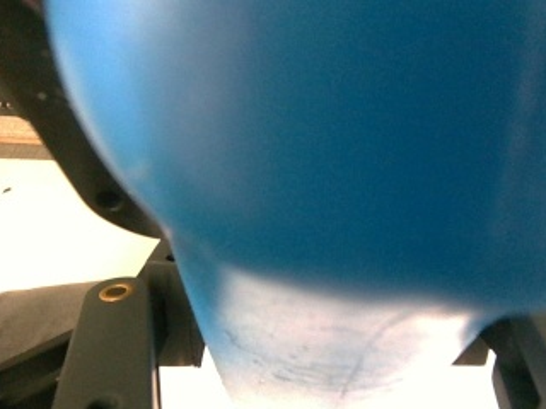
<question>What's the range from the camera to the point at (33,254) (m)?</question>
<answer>1.093</answer>
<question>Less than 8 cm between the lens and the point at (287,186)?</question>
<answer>Yes.</answer>
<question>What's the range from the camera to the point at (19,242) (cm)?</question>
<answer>111.8</answer>
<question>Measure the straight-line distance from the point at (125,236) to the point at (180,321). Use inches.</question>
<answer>45.0</answer>
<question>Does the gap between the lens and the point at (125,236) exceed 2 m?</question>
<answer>No.</answer>
